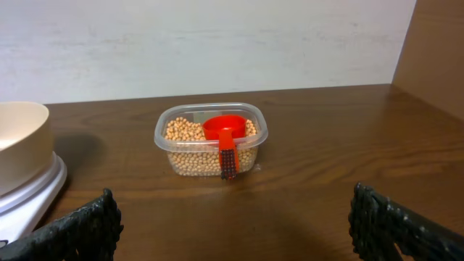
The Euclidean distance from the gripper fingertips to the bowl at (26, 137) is 28.3 centimeters.
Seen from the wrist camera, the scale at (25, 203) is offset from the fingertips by 24.6 centimeters left.
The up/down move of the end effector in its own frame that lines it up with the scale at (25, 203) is 12.6 centimeters down.
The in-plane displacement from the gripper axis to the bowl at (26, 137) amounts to 22.8 centimeters left and 4.5 centimeters down.
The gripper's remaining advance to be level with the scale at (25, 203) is 14.4 centimeters.
